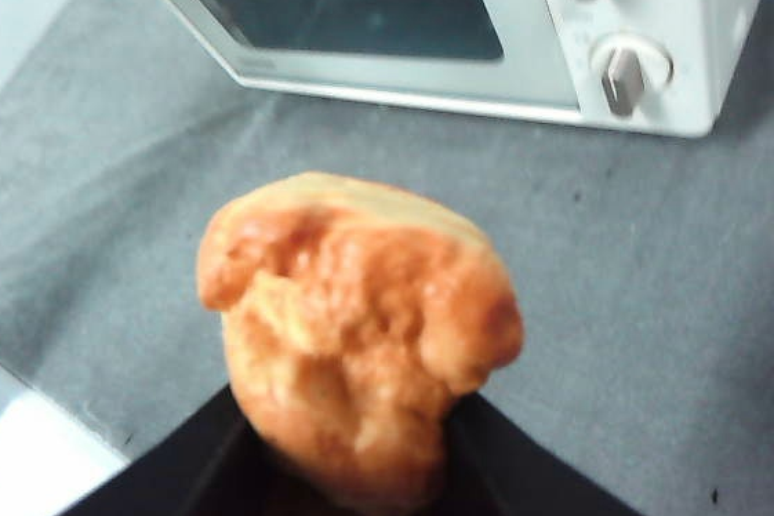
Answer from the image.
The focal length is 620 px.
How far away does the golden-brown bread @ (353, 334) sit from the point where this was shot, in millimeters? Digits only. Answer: 83
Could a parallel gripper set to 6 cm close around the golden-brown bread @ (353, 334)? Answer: yes
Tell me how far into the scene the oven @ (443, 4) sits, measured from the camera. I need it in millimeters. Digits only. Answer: 329
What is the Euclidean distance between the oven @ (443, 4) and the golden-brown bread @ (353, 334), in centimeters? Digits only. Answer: 28.3
